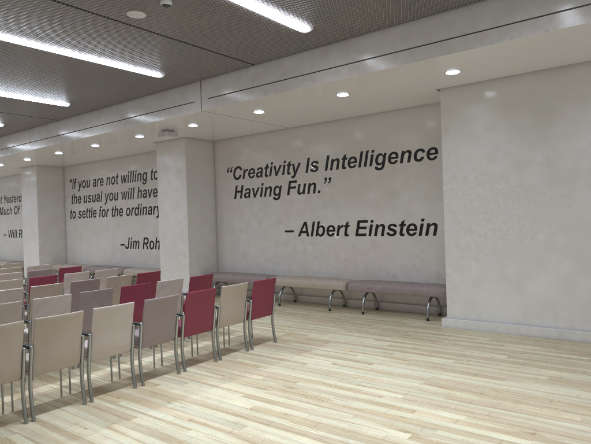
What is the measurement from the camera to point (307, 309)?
9442mm

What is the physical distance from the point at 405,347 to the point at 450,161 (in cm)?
281

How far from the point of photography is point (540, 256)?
22.2ft

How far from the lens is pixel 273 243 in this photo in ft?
35.2

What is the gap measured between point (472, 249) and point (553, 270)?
1.08 metres

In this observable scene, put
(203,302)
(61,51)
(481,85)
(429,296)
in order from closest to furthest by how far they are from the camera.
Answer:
(203,302)
(61,51)
(481,85)
(429,296)

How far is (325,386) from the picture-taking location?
508cm

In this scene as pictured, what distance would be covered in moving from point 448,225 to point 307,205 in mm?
3336

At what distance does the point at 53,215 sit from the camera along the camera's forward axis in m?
15.6

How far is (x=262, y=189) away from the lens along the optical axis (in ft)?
35.7

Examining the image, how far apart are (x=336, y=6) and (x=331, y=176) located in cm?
440

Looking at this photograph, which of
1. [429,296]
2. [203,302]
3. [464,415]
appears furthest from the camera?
[429,296]

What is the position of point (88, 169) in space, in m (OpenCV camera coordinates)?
(-6.09, -1.56, 15.02)

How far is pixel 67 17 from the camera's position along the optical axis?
18.8ft

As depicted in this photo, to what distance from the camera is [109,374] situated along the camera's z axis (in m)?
5.73

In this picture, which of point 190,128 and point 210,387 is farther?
point 190,128

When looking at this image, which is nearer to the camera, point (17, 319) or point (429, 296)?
point (17, 319)

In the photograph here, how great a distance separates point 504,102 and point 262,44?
11.1 ft

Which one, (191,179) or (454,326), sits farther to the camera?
(191,179)

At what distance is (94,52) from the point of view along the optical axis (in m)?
6.94

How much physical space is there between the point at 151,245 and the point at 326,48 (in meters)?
8.13

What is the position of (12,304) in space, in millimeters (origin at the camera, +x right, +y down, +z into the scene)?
(-2980, 869, 5398)

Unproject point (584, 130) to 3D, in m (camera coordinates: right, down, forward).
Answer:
(3.63, -1.15, 6.43)
